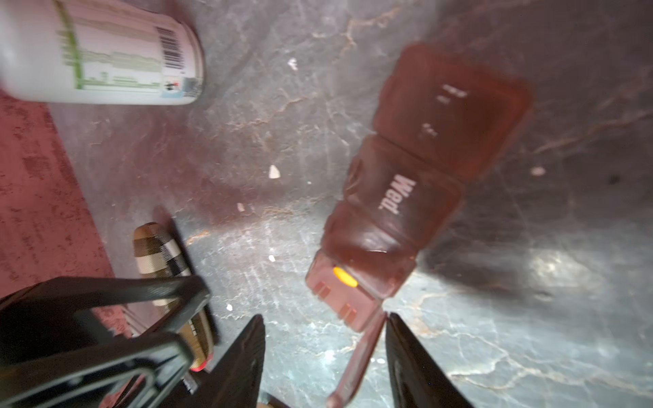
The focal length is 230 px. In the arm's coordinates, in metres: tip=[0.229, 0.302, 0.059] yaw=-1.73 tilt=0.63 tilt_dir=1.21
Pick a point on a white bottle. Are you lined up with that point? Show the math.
White bottle: at (85, 51)
Spot straight below the gripper: (344, 298)
Error right in the picture ≈ -0.130 m
Error up in the picture ≈ 0.106 m
Picture right, in the arm's axes = (cos(yaw), sin(yaw)) = (cos(-1.73), sin(-1.73)) = (-0.159, -0.987)
Picture up, in the arm's axes = (-sin(yaw), cos(yaw)) = (0.987, -0.159)
Move = error right * picture right + error up * picture up = -0.130 * (-0.159, -0.987) + 0.106 * (0.987, -0.159) = (0.125, 0.111) m
New position = tip + move = (0.229, 0.302) + (0.125, 0.111) = (0.354, 0.413) m
Distance to move = sqrt(0.125^2 + 0.111^2) = 0.167 m
Lined up (within 0.02 m)? 0.167 >= 0.02, so no
